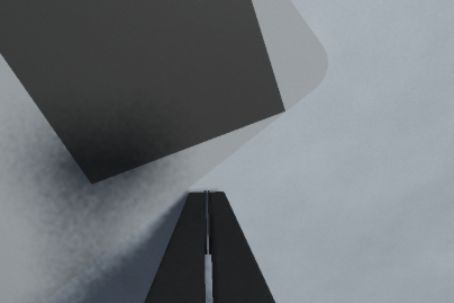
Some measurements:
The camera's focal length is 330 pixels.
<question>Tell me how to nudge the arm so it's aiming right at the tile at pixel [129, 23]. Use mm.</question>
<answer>24 millimeters left and 69 millimeters up</answer>
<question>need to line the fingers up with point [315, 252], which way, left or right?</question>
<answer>right</answer>
